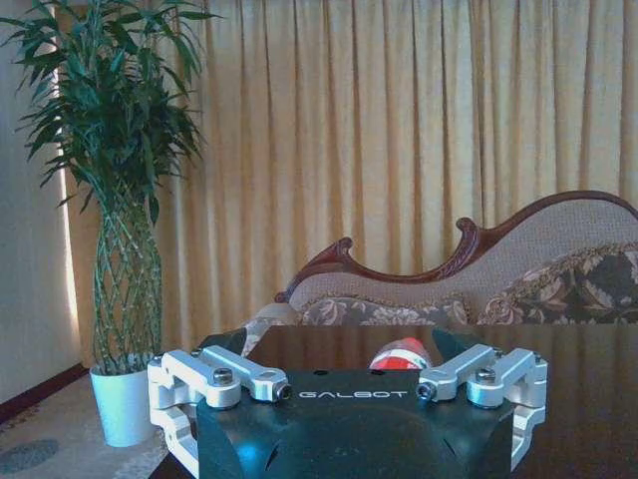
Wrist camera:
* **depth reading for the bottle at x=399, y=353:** 0.4 m
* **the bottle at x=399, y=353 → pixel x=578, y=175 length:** 2.4 m
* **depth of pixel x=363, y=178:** 2.3 m
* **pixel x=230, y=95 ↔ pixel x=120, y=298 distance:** 1.3 m
